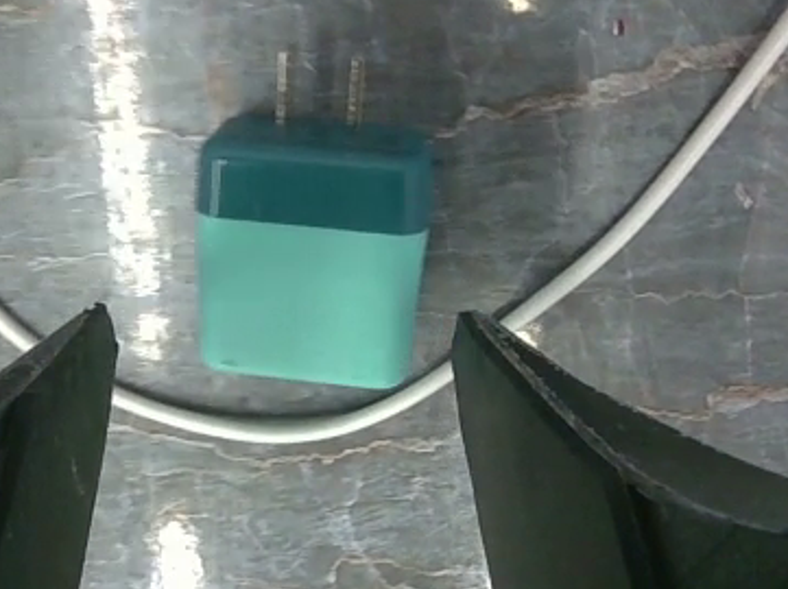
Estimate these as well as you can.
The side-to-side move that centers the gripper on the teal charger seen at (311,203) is 0.5 cm to the right.
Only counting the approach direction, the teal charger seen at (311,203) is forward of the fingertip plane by 1.6 cm.
